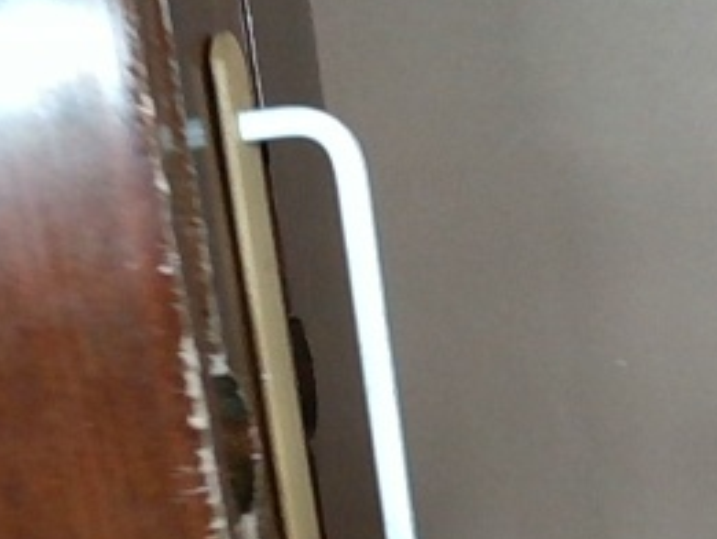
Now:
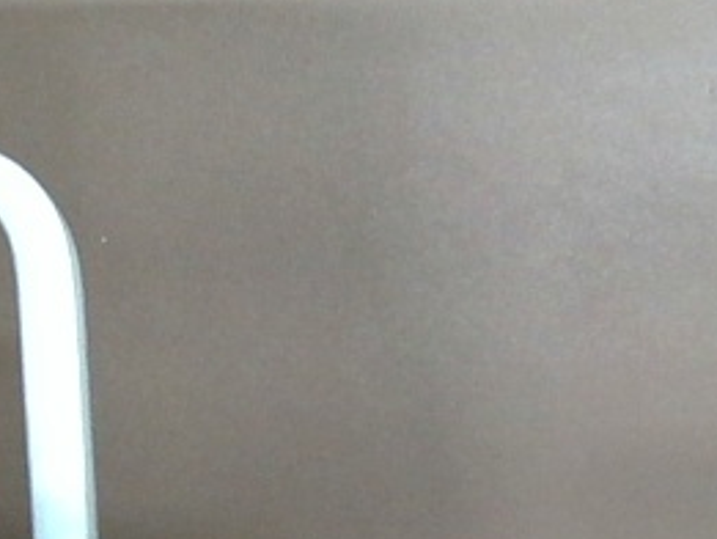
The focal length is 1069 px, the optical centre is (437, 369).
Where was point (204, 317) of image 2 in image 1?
out of view
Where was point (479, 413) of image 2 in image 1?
out of view
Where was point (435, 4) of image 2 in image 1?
out of view
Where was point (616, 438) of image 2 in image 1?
out of view
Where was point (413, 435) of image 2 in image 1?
out of view
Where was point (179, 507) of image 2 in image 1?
out of view
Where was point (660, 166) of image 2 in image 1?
out of view
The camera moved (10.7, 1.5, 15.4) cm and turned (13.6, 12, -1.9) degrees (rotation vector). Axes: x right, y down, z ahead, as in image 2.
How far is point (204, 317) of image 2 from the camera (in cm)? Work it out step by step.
In image 1: out of view, so can't triangulate
Estimated depth ~ 29.2 cm
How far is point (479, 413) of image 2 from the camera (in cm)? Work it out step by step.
In image 1: out of view, so can't triangulate
Estimated depth ~ 30.0 cm
